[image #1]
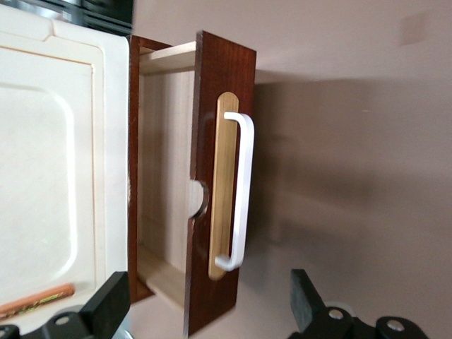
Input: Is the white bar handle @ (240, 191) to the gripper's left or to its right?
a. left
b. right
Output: b
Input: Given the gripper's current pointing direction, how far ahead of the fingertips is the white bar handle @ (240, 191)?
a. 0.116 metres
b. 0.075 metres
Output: a
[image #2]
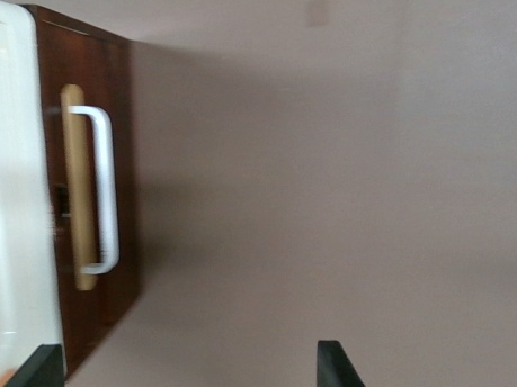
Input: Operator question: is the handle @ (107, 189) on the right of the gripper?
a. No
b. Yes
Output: a
